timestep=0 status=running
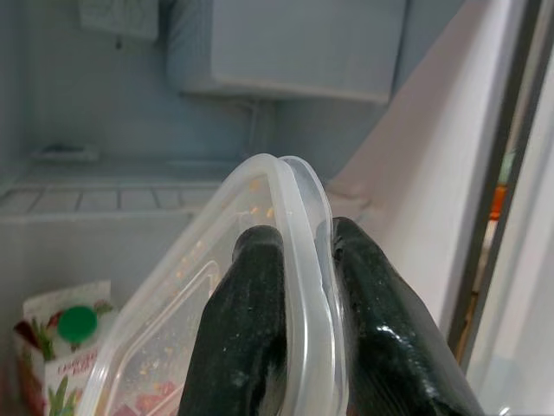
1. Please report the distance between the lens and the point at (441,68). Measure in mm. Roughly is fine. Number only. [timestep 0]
290
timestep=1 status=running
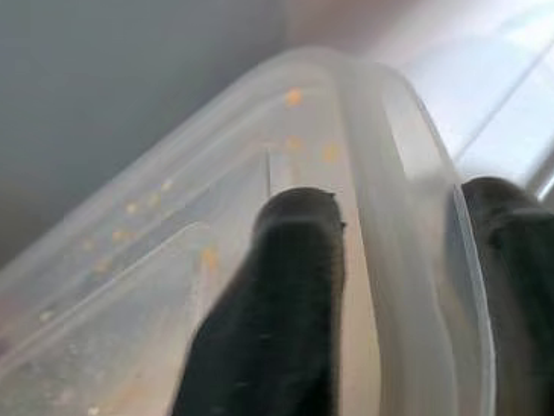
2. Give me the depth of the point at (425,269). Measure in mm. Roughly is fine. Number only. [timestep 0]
318
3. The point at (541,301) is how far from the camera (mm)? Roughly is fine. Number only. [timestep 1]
64
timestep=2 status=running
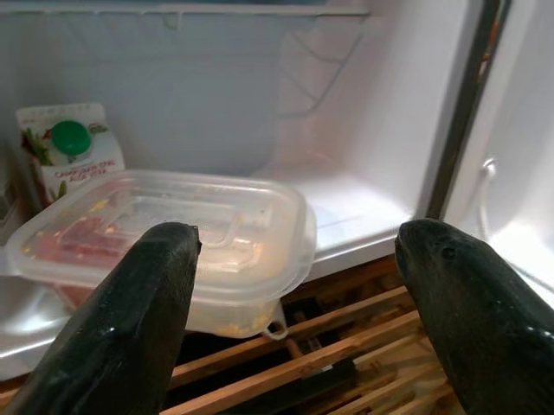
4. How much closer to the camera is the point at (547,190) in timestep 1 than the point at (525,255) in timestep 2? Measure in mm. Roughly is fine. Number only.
33
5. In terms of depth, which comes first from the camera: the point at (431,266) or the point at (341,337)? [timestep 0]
point at (341,337)
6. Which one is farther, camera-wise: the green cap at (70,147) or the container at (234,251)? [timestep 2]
green cap
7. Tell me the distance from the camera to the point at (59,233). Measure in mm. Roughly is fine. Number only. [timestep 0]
266
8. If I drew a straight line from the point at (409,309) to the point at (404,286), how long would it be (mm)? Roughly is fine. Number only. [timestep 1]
4
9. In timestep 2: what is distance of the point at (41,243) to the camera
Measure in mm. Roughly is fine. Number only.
236
